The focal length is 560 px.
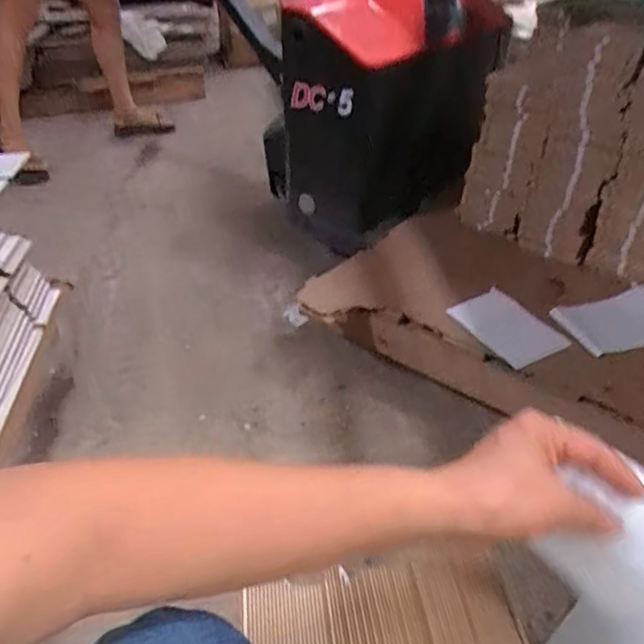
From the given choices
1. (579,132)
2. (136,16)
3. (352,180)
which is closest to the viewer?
(579,132)

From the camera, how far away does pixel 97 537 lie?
256 millimetres

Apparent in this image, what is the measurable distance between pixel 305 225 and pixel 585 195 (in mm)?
705

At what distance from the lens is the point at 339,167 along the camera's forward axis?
138.1 cm

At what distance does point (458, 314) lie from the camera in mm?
1071

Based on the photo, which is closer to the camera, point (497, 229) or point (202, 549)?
point (202, 549)

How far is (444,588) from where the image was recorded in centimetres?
45.0

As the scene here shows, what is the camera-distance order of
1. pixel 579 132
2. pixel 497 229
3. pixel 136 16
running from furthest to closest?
pixel 136 16
pixel 497 229
pixel 579 132

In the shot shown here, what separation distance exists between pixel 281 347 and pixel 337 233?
0.375 metres

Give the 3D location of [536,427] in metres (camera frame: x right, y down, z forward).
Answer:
(0.126, 0.062, 0.332)

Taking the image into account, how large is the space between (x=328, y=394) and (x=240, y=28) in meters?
2.014

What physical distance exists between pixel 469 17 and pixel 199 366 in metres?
0.900

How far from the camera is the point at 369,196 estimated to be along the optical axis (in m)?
1.397

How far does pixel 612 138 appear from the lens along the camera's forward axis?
3.106ft

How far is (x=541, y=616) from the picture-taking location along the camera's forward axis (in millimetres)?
748

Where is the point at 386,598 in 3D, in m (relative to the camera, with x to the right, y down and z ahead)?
(0.052, 0.219, 0.451)

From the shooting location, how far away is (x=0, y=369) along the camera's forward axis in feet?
3.558

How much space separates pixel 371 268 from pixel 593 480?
0.978 meters

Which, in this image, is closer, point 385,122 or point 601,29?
point 601,29

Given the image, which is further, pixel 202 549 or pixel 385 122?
pixel 385 122

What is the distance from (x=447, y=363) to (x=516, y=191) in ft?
1.323

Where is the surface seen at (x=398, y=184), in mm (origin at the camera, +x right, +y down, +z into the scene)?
(188, -338, 1370)

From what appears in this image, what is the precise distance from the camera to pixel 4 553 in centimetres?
24.0
